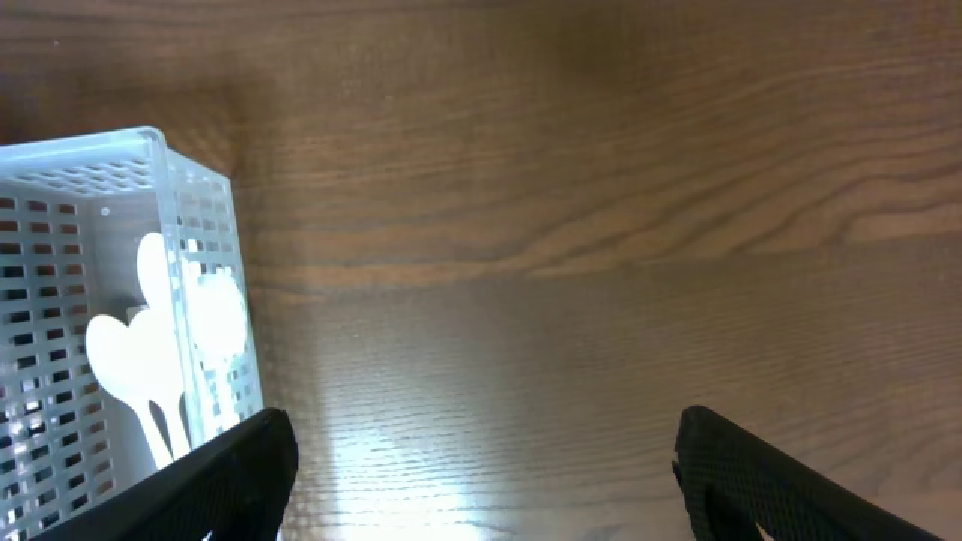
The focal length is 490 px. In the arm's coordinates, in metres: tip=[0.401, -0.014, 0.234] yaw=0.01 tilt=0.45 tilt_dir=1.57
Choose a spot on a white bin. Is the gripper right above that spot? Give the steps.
White bin: at (101, 188)
Going straight down, the gripper lands at: (476, 326)
Gap right in the picture: about -0.247 m
Gap up in the picture: about 0.090 m
Picture right, in the arm's axes = (cos(yaw), sin(yaw)) = (cos(0.01), sin(0.01)) = (1.000, 0.010)
Picture up, in the arm's axes = (-sin(yaw), cos(yaw)) = (-0.010, 1.000)
Move = gap right * picture right + gap up * picture up = -0.247 * (1.000, 0.010) + 0.090 * (-0.010, 1.000) = (-0.248, 0.088) m
New position = tip + move = (0.401, -0.014) + (-0.248, 0.088) = (0.153, 0.074) m
Distance to move = sqrt((-0.248)^2 + 0.088^2) = 0.263 m
Lined up (within 0.02 m)? 0.263 >= 0.02, so no
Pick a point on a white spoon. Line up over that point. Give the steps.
White spoon: at (125, 382)
Going straight down, the gripper lands at: (476, 326)
Gap right in the picture: about -0.235 m
Gap up in the picture: about -0.039 m
Picture right, in the arm's axes = (cos(yaw), sin(yaw)) = (cos(0.01), sin(0.01)) = (1.000, 0.010)
Picture up, in the arm's axes = (-sin(yaw), cos(yaw)) = (-0.010, 1.000)
Move = gap right * picture right + gap up * picture up = -0.235 * (1.000, 0.010) + (-0.039) * (-0.010, 1.000) = (-0.235, -0.041) m
New position = tip + move = (0.401, -0.014) + (-0.235, -0.041) = (0.166, -0.055) m
Distance to move = sqrt((-0.235)^2 + (-0.041)^2) = 0.239 m
Already lined up (within 0.02 m)? 0.239 >= 0.02, so no
